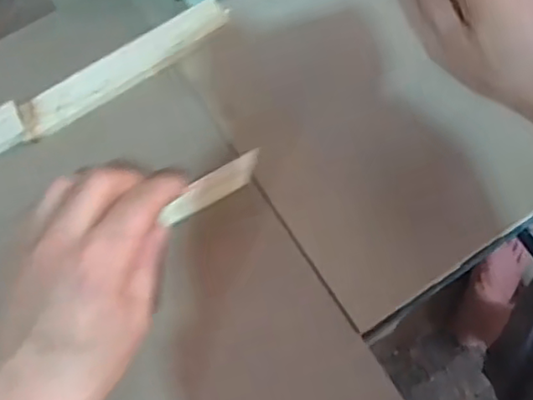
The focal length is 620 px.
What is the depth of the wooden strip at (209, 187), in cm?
40.0
